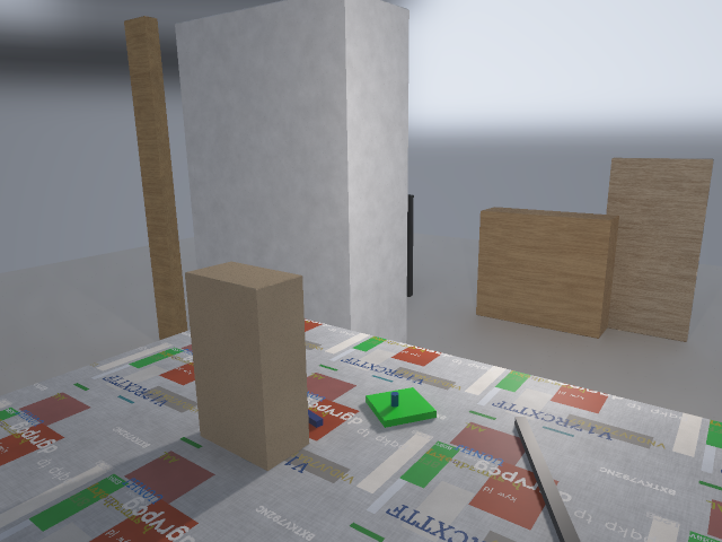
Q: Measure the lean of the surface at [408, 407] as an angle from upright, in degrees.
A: 90
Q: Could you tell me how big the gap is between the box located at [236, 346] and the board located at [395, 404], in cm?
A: 8.4
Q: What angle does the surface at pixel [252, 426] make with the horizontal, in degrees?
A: 90
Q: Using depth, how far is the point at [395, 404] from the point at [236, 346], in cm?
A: 20.5
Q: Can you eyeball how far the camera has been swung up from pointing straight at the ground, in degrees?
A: 76
